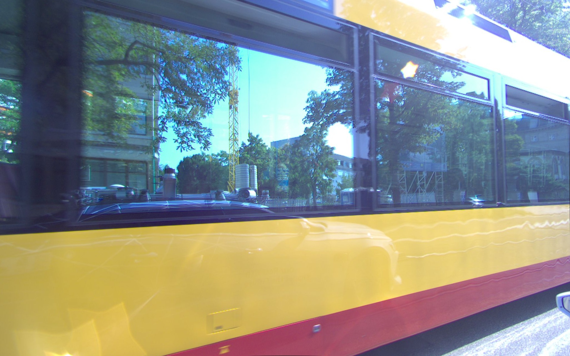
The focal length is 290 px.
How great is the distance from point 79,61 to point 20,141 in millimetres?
426

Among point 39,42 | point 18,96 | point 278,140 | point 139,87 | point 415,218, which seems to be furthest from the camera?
point 278,140

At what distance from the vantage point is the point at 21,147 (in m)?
1.27

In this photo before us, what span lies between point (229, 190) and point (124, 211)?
8.60 ft

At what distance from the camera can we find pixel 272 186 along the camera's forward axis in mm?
2406

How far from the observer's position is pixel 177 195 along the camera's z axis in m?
3.88

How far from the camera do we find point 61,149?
131 centimetres

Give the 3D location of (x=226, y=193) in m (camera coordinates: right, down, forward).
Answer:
(-0.33, 0.07, 1.55)

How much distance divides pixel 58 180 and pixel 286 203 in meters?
1.30

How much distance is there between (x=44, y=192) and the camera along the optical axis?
4.24 ft

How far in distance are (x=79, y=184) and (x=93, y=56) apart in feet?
1.94

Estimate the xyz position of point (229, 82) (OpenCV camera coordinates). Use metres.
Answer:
(-0.33, -0.54, 1.68)

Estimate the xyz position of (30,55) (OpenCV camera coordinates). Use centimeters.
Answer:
(-106, -49, 120)

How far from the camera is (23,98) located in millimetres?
1220

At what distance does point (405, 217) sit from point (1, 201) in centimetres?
403

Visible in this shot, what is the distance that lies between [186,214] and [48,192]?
250 cm

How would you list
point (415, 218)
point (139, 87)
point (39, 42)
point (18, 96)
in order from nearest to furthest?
point (18, 96) < point (39, 42) < point (415, 218) < point (139, 87)

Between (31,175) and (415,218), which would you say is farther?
(415,218)

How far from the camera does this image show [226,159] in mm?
1544

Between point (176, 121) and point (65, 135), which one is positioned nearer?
point (65, 135)

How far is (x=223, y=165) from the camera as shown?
1649mm

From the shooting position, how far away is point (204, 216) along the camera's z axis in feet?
10.3

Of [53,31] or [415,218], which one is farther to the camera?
[415,218]
